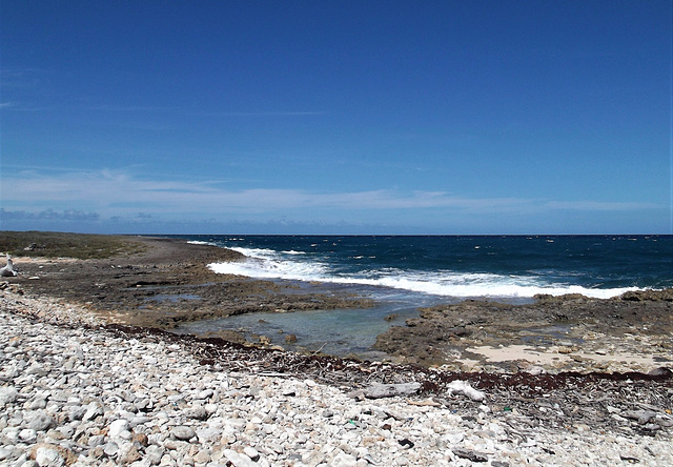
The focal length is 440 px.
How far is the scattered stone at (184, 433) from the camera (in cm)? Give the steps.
Edges: (170, 431), (196, 434)
Real size ≈ 31.2 cm
Apparent size = sqrt((196 - 170)^2 + (434 - 431)^2) = 26 px
Depth = focal length * real size / apparent size = 440 * 31.2 / 26 = 528.0 cm
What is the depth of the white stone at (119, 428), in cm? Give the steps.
Edges: (107, 432), (130, 432)
Real size ≈ 26.8 cm
Apparent size = 130 - 107 = 23 px
Depth = focal length * real size / apparent size = 440 * 26.8 / 23 = 512.7 cm
